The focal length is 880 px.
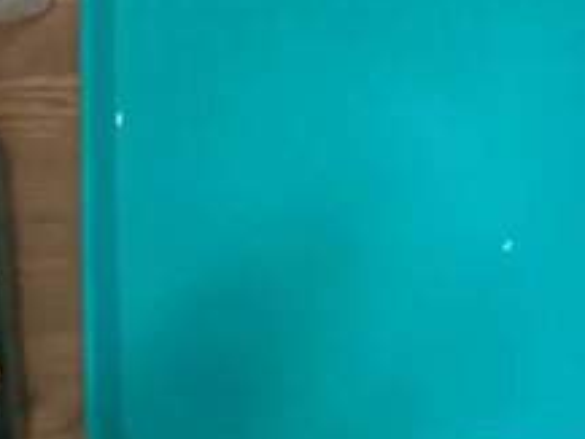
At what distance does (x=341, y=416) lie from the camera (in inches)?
18.28

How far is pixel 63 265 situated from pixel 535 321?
9.76 inches

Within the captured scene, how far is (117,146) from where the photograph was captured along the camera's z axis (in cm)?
47.8

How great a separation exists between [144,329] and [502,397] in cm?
18.9

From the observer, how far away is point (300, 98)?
0.474 m

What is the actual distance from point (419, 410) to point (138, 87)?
0.226 metres

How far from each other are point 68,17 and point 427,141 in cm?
20.4

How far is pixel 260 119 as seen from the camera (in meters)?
0.474

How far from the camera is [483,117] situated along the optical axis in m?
0.467

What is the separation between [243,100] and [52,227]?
11.8cm

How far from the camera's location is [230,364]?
1.537ft

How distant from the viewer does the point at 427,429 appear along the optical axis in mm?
461

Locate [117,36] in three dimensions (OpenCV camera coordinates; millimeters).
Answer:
(-93, -99, 481)

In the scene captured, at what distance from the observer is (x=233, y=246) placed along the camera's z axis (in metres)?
0.471

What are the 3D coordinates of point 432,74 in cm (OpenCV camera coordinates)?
(7.7, -8.0, 47.0)

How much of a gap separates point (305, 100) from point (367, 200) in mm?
63

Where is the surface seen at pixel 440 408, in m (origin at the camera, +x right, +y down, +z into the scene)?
(0.078, 0.097, 0.461)

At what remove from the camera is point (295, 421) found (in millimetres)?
465
